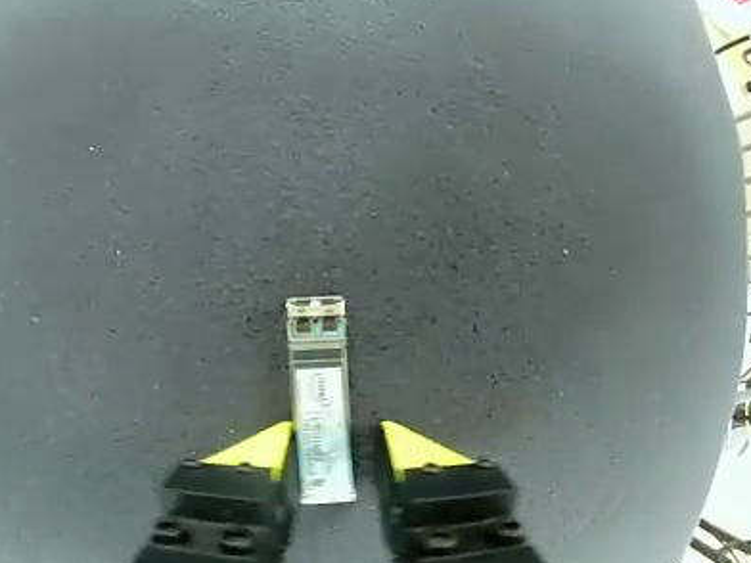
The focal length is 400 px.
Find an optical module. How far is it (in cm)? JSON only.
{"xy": [322, 401], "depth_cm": 9.9}
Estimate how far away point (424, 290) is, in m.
0.10
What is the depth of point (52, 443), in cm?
9.8
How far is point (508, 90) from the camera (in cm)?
10.9
